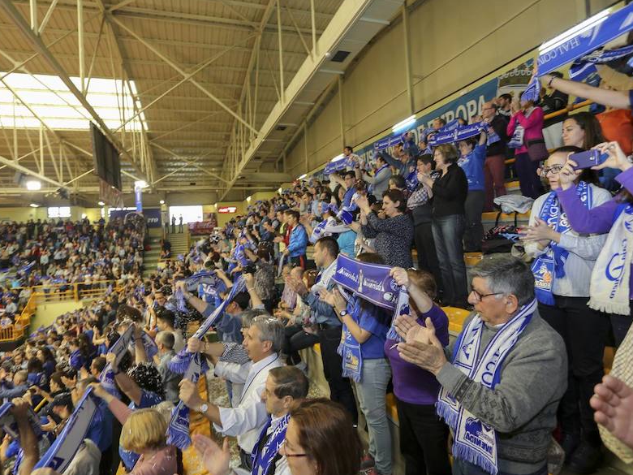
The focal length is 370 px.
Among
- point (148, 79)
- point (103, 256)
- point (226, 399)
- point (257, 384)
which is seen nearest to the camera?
point (257, 384)

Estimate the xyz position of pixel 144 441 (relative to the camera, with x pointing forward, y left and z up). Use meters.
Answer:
(2.10, 0.97, -1.15)

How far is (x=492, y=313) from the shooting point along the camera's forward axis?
1.53m

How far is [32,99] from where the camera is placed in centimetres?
1428

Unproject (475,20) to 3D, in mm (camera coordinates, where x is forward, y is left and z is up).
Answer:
(7418, -3175, 4318)

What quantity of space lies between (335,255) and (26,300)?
1687cm

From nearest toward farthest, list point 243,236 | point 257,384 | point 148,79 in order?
point 257,384
point 243,236
point 148,79

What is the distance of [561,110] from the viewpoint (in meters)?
4.90

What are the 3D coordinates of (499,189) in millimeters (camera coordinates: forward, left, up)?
(4868, -2387, 625)

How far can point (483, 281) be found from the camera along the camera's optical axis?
5.06 feet

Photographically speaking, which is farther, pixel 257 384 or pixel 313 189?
pixel 313 189

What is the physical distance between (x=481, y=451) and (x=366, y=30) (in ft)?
19.0

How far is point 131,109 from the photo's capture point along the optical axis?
49.3ft

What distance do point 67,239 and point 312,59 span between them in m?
21.9

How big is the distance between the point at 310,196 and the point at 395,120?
337 cm

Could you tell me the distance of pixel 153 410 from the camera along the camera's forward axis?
2.24 m

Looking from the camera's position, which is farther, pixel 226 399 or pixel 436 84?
pixel 436 84

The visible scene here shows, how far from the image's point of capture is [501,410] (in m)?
1.32

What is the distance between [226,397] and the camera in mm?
4623

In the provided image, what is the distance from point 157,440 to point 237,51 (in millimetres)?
12096

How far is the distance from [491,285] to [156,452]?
6.68 ft

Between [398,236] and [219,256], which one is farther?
[219,256]

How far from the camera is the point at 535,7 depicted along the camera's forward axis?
6125 mm
